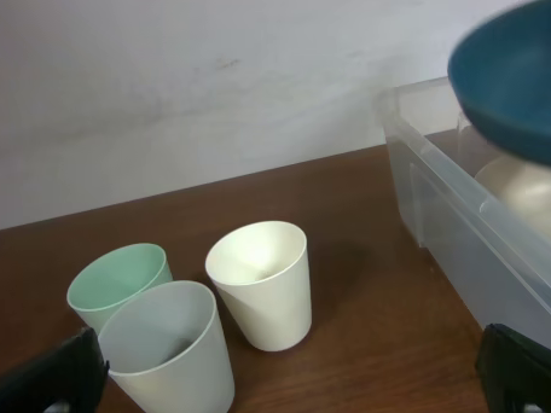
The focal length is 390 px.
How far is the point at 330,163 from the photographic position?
1.980 ft

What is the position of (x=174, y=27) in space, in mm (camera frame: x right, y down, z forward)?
(-135, -241, 533)

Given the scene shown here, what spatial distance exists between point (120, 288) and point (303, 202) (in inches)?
10.01

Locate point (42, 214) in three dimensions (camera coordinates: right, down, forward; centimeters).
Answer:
(-37.6, 1.3, 65.1)

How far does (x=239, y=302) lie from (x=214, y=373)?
0.051 meters

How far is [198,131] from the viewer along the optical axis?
600 mm

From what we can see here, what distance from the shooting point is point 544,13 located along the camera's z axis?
30.9 centimetres

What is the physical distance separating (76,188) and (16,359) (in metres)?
0.315

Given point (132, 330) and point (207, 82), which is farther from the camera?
point (207, 82)

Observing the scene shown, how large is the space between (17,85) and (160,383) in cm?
52.0

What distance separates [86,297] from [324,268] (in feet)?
0.695

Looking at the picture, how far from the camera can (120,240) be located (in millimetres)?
535

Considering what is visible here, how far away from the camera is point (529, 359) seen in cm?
7.3

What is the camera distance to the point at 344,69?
1.867 ft

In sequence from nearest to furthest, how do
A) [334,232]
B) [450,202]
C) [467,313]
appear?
[450,202]
[467,313]
[334,232]

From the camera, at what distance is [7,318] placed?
1.438 ft

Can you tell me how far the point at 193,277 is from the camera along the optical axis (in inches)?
16.79

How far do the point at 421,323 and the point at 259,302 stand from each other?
133mm

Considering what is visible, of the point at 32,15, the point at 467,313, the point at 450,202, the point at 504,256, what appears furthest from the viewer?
the point at 32,15

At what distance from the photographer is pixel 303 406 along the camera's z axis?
268mm

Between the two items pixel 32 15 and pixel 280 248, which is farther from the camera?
pixel 32 15

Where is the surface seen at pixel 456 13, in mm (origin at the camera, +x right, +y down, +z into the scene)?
(255, -273, 540)
